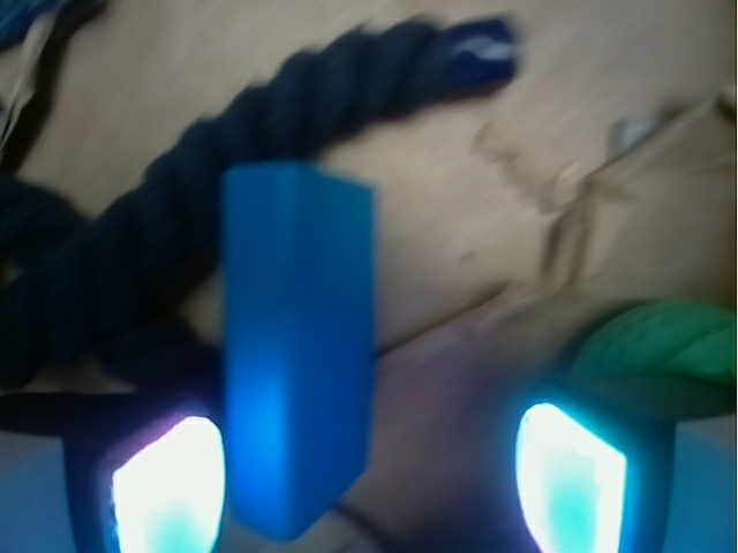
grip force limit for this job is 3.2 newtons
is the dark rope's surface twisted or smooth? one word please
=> twisted
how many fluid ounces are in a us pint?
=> 16 fluid ounces
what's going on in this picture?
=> a blurry close-up of a blue block between two glowing gripper fingers, with a dark rope and something green lying on a tan, cardboard-like surface.
i need the depth for the blue block at pixel x=300, y=345
In cm, please. Just the number.
=> 6.0
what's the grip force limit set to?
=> the grip force limit is 3.2 newtons.
Length of the straight line joining the blue block at pixel x=300, y=345 and point x=223, y=47? In cm, please. Just the number.
=> 6.4
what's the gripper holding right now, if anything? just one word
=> nothing
